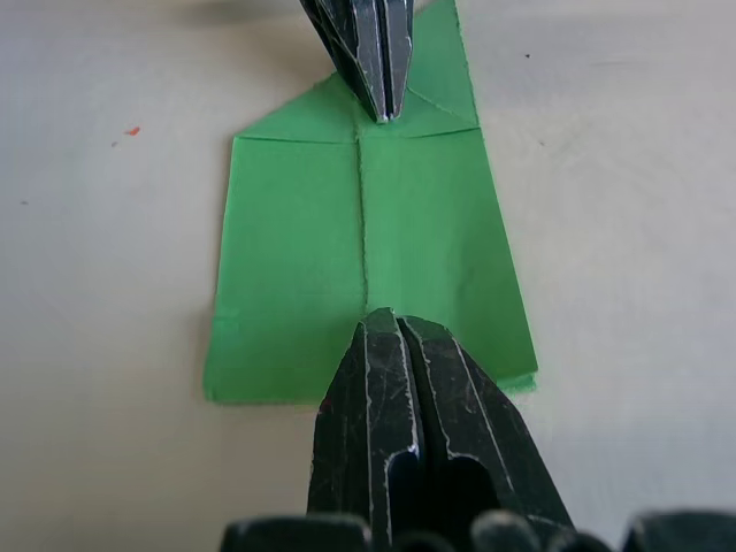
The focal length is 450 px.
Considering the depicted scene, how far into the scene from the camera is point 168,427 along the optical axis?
98 millimetres

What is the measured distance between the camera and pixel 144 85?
144mm

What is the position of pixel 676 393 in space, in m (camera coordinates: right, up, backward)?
(0.070, -0.028, -0.101)

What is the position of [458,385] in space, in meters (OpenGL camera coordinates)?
(0.014, -0.017, -0.068)

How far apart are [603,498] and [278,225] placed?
0.322 ft

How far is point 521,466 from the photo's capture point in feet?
0.19

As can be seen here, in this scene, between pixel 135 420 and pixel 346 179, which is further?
pixel 346 179

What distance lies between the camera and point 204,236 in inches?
4.73

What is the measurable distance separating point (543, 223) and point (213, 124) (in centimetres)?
10.1

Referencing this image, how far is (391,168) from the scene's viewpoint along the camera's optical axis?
5.10 inches

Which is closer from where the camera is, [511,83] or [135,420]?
[135,420]

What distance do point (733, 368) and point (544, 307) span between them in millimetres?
45

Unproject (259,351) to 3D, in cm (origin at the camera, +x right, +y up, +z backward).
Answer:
(-2.6, -1.9, -10.6)

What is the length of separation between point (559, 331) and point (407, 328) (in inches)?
1.68

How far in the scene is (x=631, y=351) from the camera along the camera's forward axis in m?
0.10

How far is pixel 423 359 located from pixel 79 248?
0.10 meters

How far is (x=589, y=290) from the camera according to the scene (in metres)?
0.11

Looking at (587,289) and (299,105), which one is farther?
(299,105)

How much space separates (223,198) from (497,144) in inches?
3.17

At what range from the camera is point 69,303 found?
0.11 metres

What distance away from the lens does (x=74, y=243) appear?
0.389 feet
